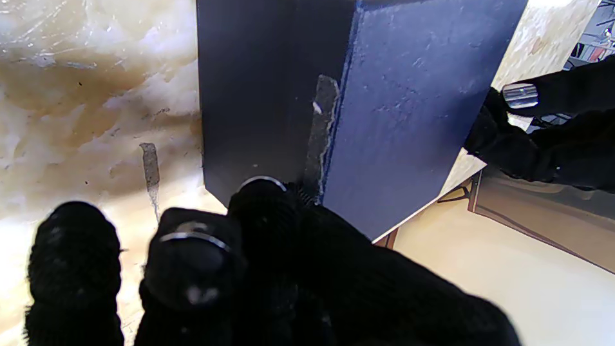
Straight-line distance, the surface at (274,53) to the dark box at (350,82): 36 millimeters.
From the surface at (321,23) to the surface at (227,137) it is 86 millimeters.
From the camera, the surface at (227,137) is more distant than the dark box at (350,82) by 61 millimeters.
The surface at (178,116) lies at a distance from the surface at (553,321) of about 540 millimeters.
Relative to the camera, the surface at (553,321) sits at a depth of 493 millimeters.
